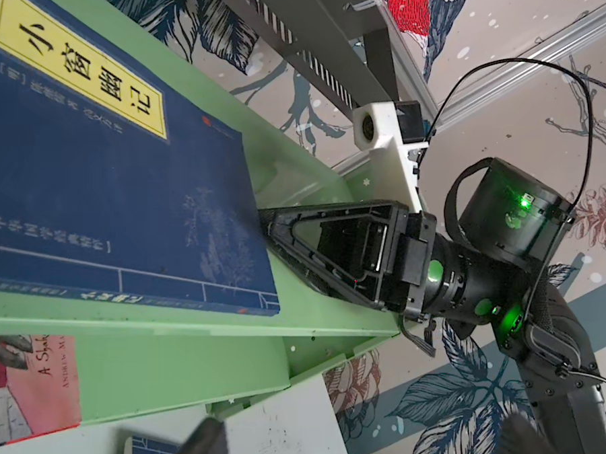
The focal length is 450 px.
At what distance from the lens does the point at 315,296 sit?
1.173ft

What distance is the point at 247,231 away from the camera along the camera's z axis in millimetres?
295

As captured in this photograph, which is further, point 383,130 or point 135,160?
point 383,130

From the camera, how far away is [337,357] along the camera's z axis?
0.554 metres

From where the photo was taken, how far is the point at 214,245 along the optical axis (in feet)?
0.848

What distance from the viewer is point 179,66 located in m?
0.329

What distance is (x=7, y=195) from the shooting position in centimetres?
16.7

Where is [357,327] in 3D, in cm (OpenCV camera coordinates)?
(5.0, 8.0, 40.1)

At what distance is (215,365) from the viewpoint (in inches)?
18.82

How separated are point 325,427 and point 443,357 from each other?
24.8 centimetres

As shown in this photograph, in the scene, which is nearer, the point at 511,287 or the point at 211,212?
the point at 211,212

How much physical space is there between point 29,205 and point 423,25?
0.652m

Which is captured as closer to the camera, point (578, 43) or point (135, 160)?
point (135, 160)

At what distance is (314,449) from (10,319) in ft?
2.356

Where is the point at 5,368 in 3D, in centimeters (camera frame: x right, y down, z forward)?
(-17.3, 7.6, 30.6)

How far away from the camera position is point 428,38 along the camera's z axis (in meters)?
0.711

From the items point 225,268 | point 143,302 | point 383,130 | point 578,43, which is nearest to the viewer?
point 143,302

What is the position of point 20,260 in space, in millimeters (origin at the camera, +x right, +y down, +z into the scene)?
(-91, 9, 165)

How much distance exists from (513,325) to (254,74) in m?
0.488

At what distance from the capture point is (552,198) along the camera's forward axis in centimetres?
30.8

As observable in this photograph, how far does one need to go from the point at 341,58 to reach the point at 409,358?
0.654 metres

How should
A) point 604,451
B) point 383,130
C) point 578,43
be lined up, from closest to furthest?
point 383,130 < point 604,451 < point 578,43

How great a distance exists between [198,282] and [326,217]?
0.293 ft
